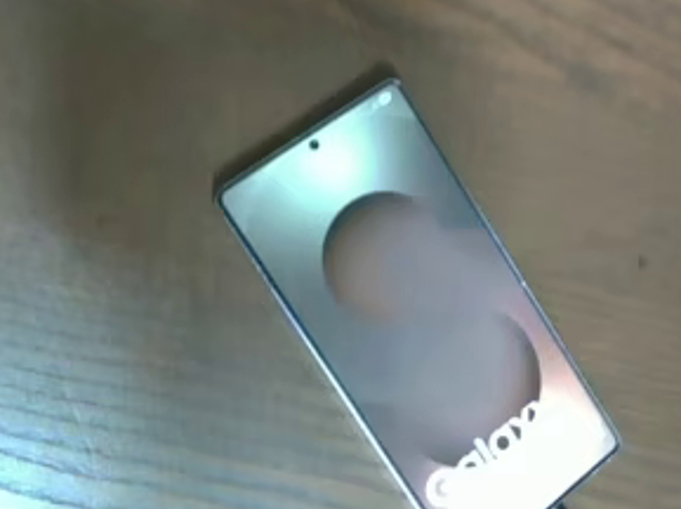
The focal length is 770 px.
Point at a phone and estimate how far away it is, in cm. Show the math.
Position in the image: (420, 324)
Edge pixels: (334, 385), (516, 268)
Size in pixels = √((516 − 334)² + (385 − 268)²) = 216 px
Physical size ≈ 7.7 cm
Depth = focal length × physical size / size in pixels = 770 × 7.7 / 216 = 27.4 cm
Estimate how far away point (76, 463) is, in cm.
24.0
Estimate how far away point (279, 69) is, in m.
0.27
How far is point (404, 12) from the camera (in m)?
0.28
